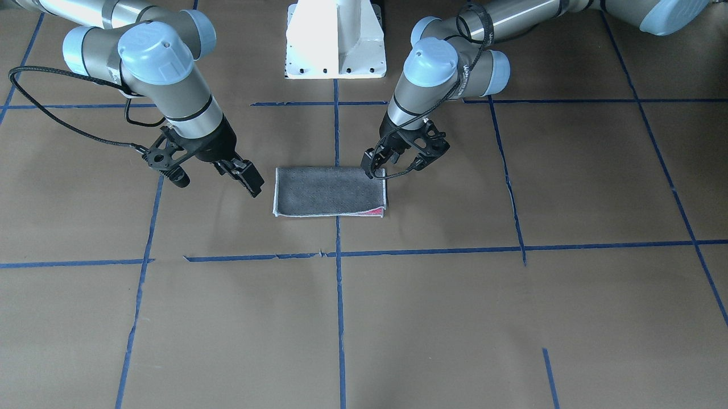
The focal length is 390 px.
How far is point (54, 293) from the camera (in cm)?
78.0
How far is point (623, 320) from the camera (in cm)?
80.6
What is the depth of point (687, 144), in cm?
99.4
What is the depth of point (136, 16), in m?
0.622
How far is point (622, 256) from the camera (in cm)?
85.9
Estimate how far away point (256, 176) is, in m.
0.674
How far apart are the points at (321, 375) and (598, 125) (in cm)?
90.4
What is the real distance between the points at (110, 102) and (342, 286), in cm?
73.3
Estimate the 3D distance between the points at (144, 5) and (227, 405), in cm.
69.4
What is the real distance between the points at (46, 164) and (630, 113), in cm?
142.4
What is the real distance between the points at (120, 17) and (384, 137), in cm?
47.8
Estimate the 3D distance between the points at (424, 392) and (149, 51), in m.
0.696
